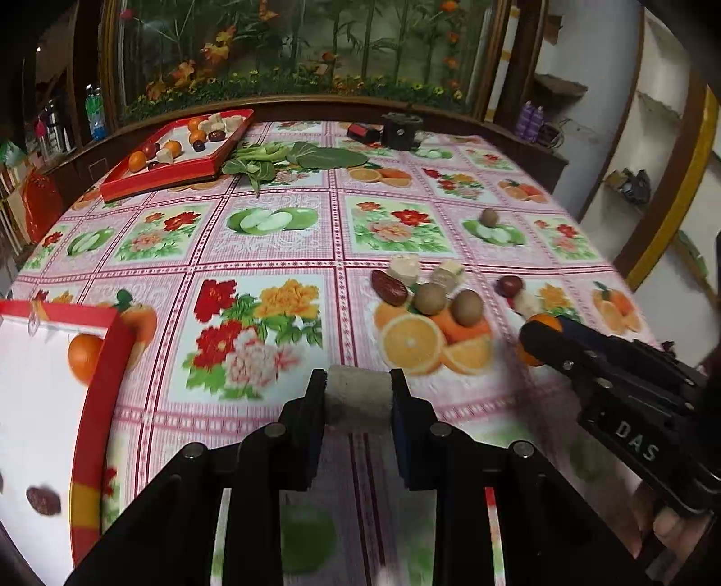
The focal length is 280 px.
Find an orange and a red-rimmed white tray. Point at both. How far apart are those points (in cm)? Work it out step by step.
Orange: at (411, 342), depth ≈ 16.4 cm
Red-rimmed white tray: at (193, 165), depth ≈ 25.0 cm
Offset in the image plane ≈ 28.6 cm
Depth offset = 25.0 − 16.4 = 8.6 cm
Straight-line distance = √(offset in the image plane² + depth offset²) = √(28.6² + 8.6²) = 29.9 cm
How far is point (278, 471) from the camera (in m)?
0.064
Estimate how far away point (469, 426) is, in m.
0.132
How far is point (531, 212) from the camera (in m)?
0.307
